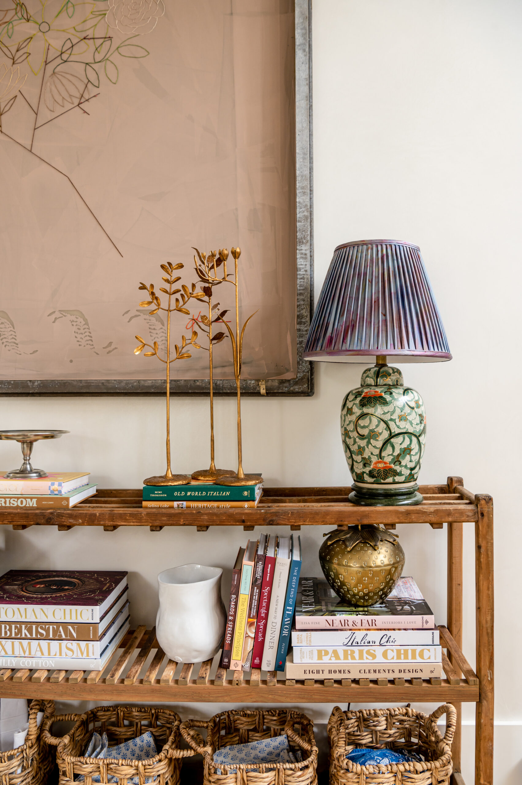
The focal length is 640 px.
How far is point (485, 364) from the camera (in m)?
1.611
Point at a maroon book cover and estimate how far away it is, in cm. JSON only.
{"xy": [232, 610], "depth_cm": 138.0}
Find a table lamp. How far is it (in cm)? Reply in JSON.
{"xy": [390, 334], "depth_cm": 126.9}
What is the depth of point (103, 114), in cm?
162.9
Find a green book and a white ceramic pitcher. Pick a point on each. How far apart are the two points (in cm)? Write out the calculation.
Green book: at (202, 493), depth ≈ 135.7 cm
White ceramic pitcher: at (191, 612), depth ≈ 139.2 cm
Difference in the image plane ≈ 26.6 cm
Depth difference = 139.2 - 135.7 = 3.5 cm
Straight-line distance = √(difference in the image plane² + depth difference²) = √(26.6² + 3.5²) = 26.8 cm
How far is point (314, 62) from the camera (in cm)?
160.8
